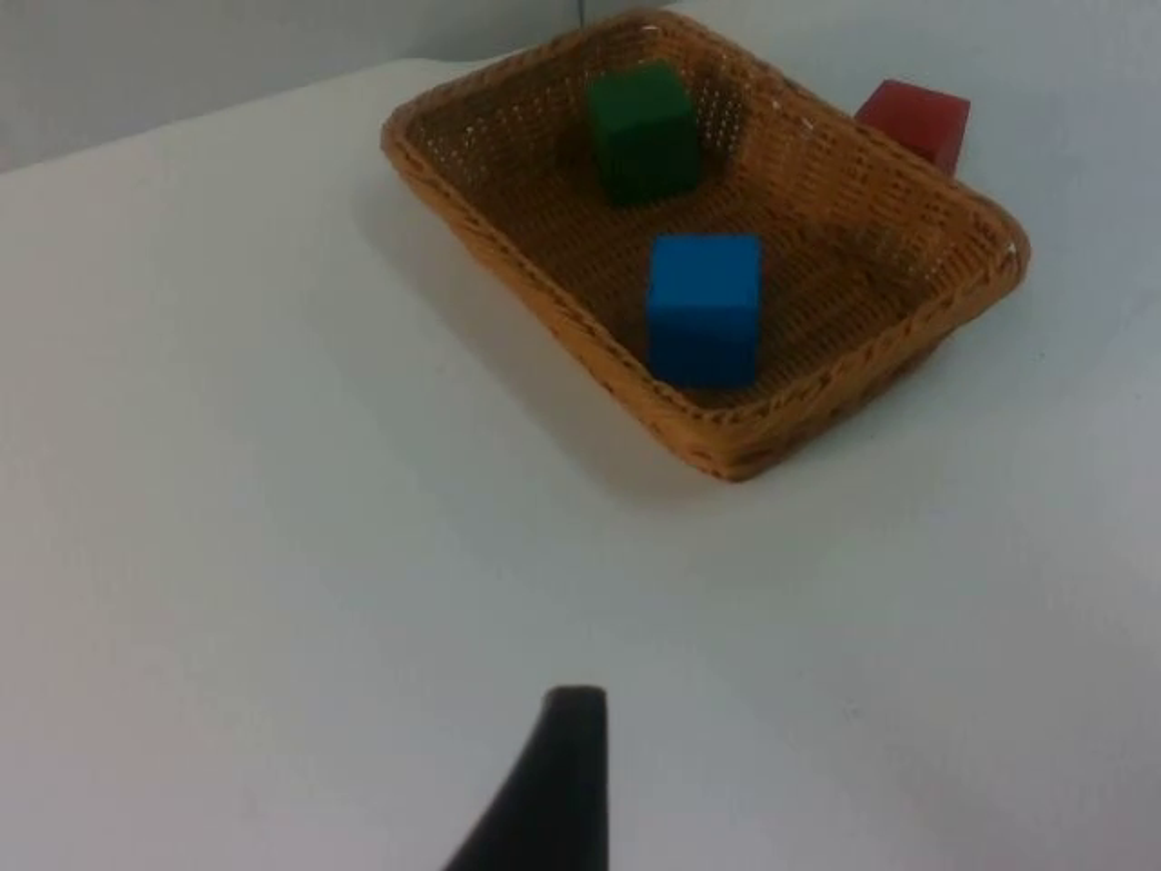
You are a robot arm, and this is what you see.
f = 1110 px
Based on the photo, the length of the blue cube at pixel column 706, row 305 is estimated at 0.070 metres.
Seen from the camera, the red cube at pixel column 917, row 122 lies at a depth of 0.575 metres.
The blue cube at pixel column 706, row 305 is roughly 0.048 metres across.
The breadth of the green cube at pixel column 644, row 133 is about 0.056 metres.
